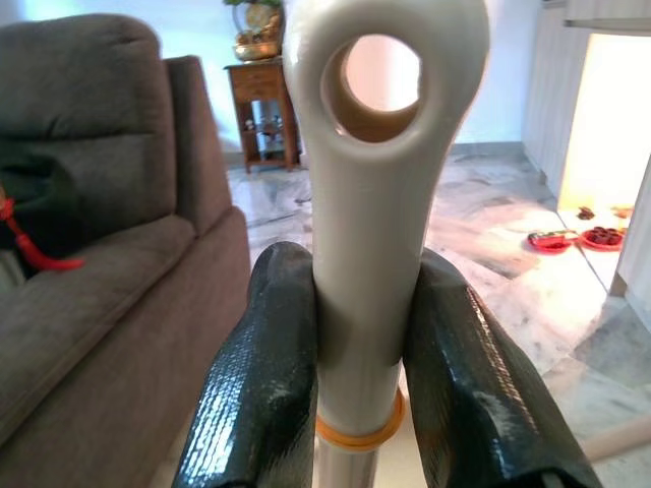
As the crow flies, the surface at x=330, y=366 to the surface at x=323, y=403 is 0.015m.
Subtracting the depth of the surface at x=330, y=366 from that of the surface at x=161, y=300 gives 0.710m.
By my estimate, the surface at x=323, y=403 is 0.098m from the camera.
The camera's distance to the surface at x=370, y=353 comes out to 0.085m.
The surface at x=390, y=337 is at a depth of 0.083m.
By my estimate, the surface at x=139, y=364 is 0.764m from the camera.
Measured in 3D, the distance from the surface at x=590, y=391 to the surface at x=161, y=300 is 1.029m.
